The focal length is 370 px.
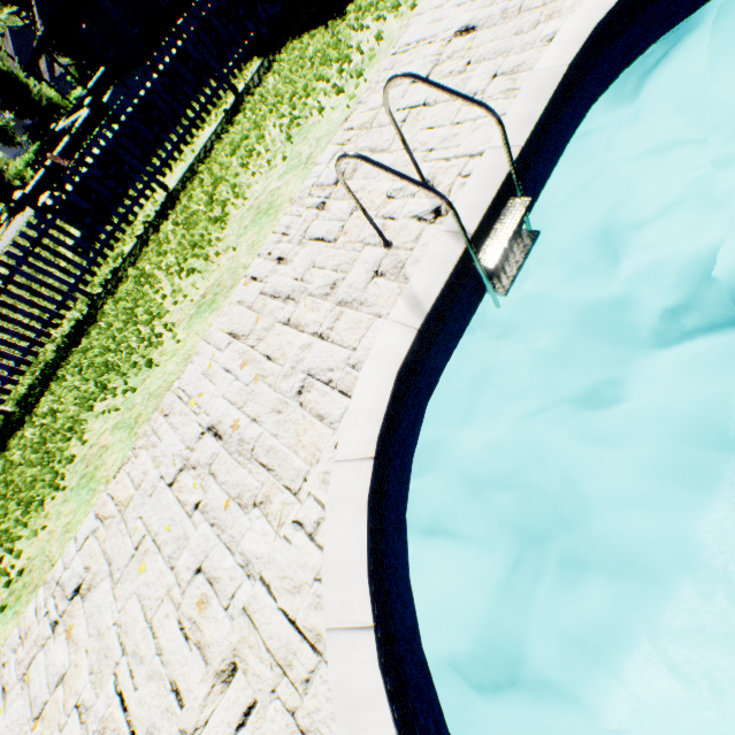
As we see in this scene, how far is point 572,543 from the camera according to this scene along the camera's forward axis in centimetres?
375

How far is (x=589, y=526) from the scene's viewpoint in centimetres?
374

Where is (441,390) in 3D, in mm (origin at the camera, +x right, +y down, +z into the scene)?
(654, 203, 3277)

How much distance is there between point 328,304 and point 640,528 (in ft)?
12.0

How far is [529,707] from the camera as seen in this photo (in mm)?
3227

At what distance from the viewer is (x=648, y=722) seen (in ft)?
9.90

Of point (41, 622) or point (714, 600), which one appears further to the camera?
point (41, 622)

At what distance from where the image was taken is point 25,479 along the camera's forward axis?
5.36m

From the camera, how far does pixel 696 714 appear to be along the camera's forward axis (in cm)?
290

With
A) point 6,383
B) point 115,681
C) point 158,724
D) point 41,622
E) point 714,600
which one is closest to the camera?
point 158,724

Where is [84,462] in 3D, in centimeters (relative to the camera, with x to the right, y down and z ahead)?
(-361, 122, 469)

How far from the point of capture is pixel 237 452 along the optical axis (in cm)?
318

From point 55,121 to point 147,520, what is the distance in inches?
1385

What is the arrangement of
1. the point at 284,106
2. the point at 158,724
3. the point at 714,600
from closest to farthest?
the point at 158,724
the point at 714,600
the point at 284,106

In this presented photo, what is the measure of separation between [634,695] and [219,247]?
21.6 feet

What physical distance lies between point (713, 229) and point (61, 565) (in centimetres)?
813

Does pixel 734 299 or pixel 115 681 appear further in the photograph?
pixel 734 299

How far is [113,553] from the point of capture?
351 centimetres

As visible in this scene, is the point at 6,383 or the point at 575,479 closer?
the point at 575,479

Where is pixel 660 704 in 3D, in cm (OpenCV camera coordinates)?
(240, 275, 302)

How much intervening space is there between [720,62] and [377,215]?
3.91m

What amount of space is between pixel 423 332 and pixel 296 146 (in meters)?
4.08

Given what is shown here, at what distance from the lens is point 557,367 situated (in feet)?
14.9
